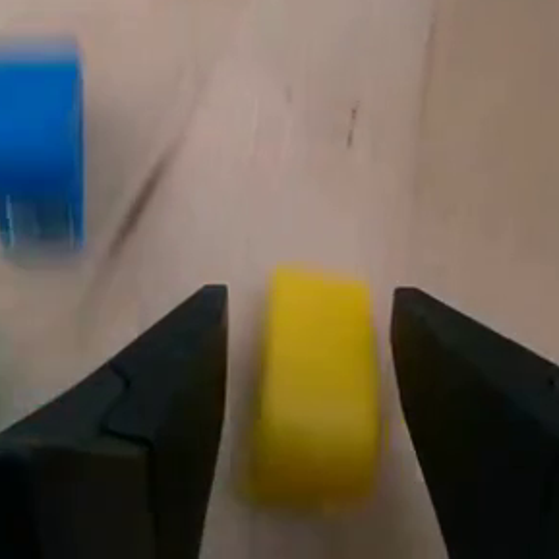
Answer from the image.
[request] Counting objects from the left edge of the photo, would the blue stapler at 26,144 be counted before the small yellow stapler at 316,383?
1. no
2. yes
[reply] 2. yes
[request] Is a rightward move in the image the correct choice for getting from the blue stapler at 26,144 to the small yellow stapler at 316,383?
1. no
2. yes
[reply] 2. yes
